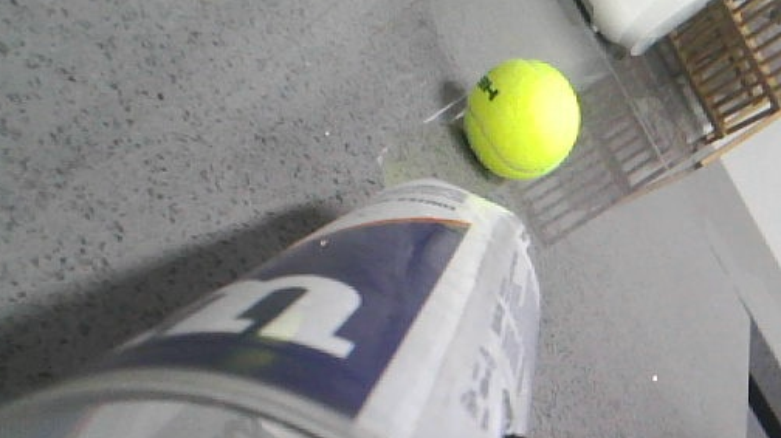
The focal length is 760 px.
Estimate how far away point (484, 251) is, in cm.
18.0
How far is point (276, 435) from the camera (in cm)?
16.5
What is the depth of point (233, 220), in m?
0.246
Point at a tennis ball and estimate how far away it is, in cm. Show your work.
Pixel: (524, 116)
Edges: (480, 161), (564, 78)
Apparent size = sqrt((564 - 480)^2 + (161 - 78)^2) = 118 px
Real size ≈ 6.3 cm
Depth = focal length * real size / apparent size = 760 * 6.3 / 118 = 40.6 cm
